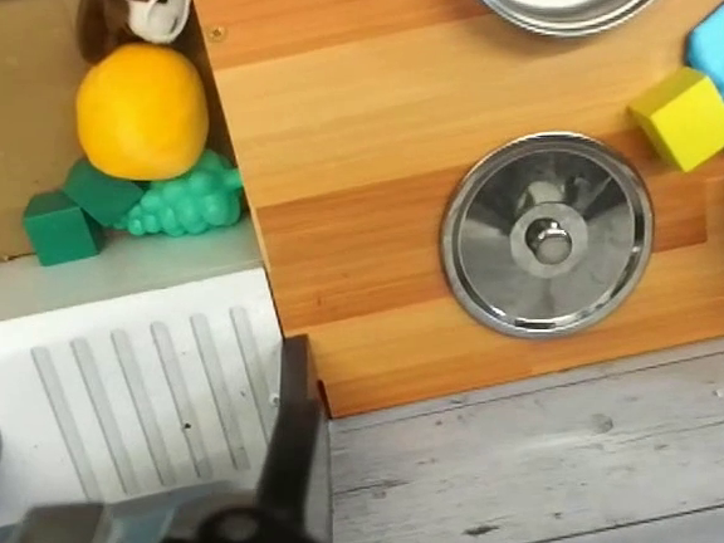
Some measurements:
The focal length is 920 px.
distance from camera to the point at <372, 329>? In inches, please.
~16.6 inches
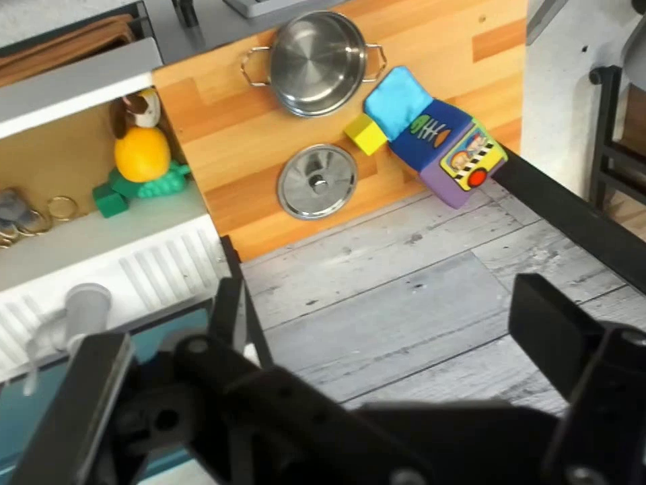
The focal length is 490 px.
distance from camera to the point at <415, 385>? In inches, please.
~18.2 inches
